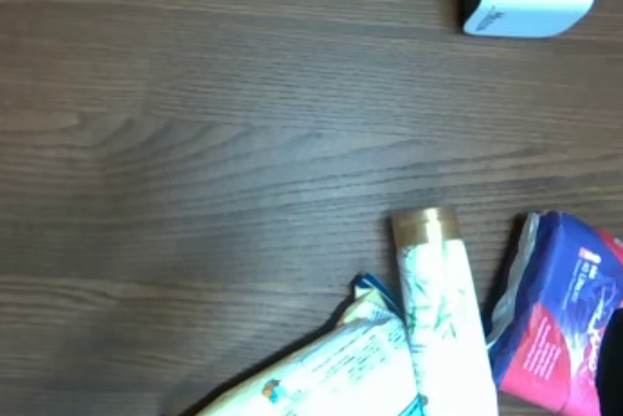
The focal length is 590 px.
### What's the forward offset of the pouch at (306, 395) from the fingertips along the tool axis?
20.7 centimeters

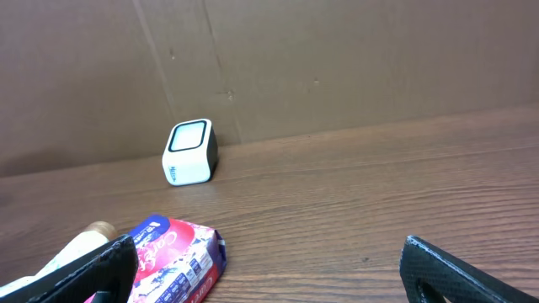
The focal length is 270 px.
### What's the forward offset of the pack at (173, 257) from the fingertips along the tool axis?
13.7 centimeters

